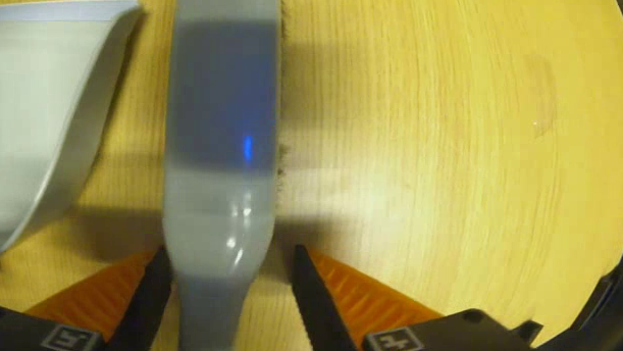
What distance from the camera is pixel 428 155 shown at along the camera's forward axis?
160 millimetres

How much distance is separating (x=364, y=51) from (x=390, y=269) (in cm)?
12.6

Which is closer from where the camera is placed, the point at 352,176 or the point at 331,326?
the point at 331,326

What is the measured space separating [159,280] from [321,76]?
124 mm

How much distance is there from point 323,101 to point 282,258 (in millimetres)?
87

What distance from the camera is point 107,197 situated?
138 mm

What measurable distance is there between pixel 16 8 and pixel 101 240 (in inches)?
6.43

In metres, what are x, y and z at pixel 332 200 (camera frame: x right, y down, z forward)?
(0.010, 0.014, 0.154)

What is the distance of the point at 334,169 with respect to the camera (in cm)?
15.3

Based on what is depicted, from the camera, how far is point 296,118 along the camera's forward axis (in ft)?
0.483

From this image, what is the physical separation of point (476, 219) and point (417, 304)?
3.50 inches

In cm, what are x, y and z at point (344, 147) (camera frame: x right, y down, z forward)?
(1.5, -1.4, 15.2)

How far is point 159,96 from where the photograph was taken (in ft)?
0.450

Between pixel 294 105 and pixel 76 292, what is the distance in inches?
5.01

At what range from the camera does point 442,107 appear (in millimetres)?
159

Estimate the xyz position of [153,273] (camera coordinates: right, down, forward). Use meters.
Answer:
(-0.059, 0.047, 0.114)

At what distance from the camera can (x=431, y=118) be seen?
0.519 ft

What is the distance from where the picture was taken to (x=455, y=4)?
6.13 inches

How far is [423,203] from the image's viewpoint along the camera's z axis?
163 mm
